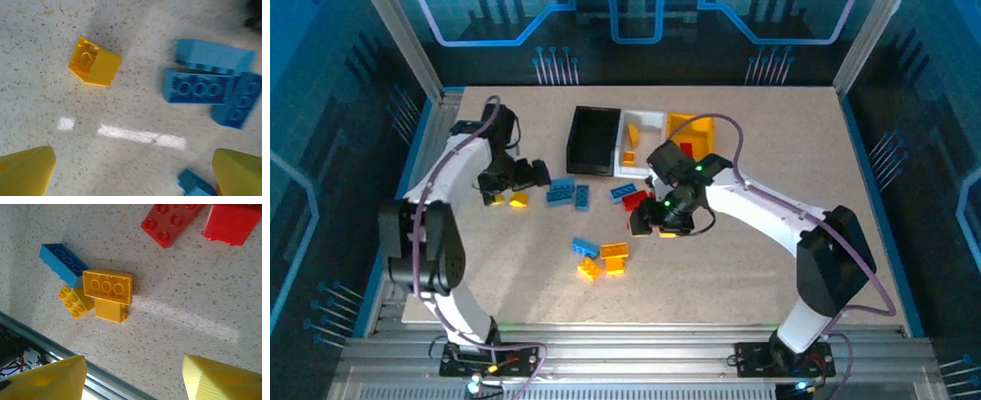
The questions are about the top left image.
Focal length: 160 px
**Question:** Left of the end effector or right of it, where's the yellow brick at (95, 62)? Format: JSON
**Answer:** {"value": "left"}

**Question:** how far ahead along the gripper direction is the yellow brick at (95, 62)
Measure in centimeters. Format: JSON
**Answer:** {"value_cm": 5.8}

